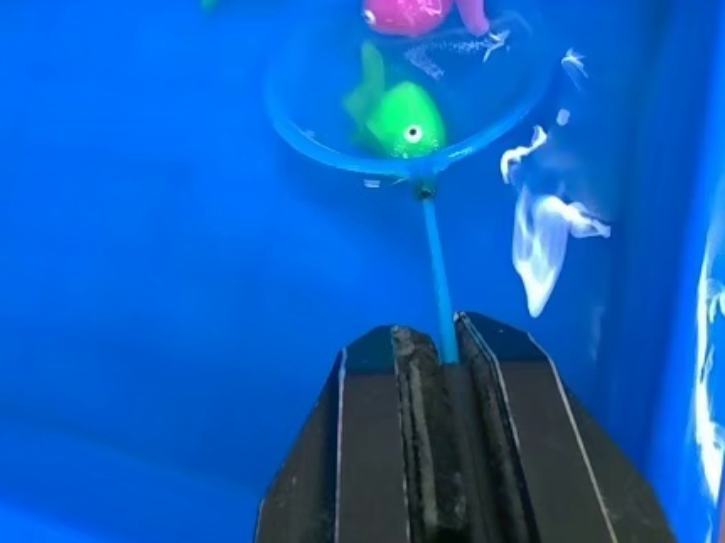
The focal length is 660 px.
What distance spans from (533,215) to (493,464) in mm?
100

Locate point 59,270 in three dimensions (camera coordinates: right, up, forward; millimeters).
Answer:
(-87, 0, 192)

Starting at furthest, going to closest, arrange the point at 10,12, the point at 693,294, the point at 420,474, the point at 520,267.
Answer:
the point at 10,12, the point at 520,267, the point at 693,294, the point at 420,474

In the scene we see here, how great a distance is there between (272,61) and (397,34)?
3.6 centimetres

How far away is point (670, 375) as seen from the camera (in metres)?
0.089

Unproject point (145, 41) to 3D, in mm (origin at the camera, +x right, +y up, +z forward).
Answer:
(-66, 70, 203)

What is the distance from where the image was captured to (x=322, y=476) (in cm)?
6.3

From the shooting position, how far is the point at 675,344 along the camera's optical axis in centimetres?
9.0

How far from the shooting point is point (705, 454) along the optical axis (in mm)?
83

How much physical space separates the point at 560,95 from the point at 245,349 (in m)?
0.100

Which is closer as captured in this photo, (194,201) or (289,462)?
(289,462)

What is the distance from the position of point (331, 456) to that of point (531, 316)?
0.295 ft

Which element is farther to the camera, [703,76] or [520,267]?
[520,267]

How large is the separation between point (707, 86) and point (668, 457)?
58 millimetres

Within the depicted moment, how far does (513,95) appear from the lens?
15.7 cm

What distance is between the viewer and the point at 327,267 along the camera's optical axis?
0.167 metres

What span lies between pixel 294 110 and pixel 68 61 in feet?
0.291

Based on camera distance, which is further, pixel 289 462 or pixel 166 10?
pixel 166 10

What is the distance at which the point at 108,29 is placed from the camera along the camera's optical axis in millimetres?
209

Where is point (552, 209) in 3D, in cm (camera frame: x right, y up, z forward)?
(4.5, 1.4, 15.5)

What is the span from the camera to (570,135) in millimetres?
157

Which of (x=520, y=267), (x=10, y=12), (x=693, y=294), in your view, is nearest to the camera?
(x=693, y=294)

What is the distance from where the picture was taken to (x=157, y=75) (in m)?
0.198
